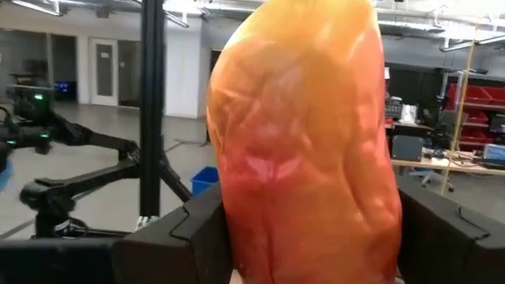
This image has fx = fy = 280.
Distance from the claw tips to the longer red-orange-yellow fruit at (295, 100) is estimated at two inches.
